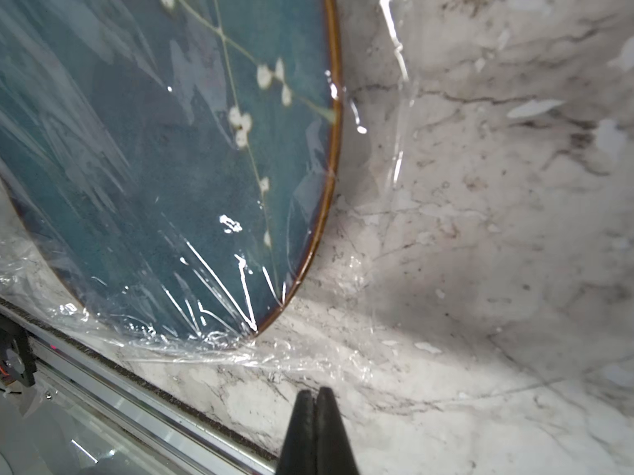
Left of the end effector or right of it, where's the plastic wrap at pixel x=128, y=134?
left

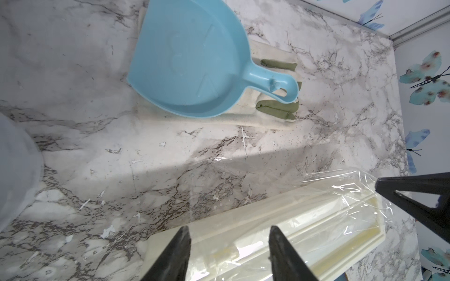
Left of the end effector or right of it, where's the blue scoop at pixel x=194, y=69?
left

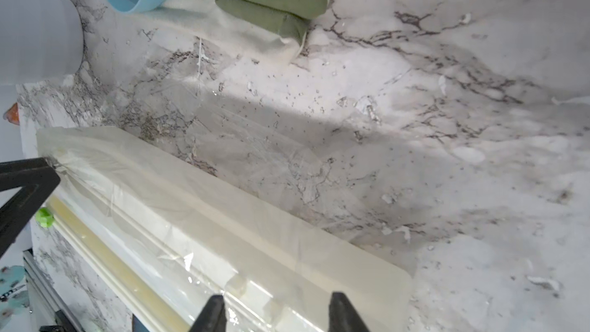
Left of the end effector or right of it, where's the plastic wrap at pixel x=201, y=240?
left

